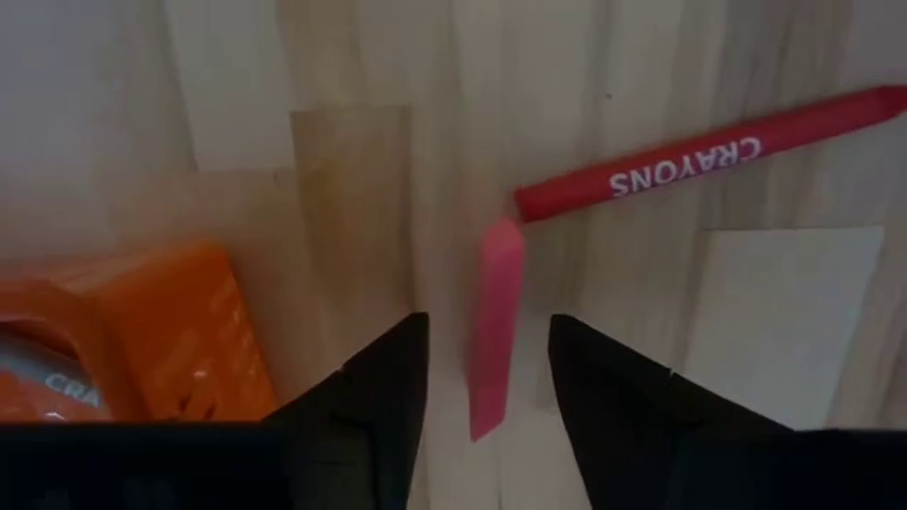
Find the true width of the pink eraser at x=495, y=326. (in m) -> 0.010
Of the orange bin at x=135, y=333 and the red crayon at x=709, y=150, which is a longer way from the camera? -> red crayon
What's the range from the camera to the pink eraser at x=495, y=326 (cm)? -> 11.5
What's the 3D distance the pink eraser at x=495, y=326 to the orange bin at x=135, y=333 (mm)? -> 75
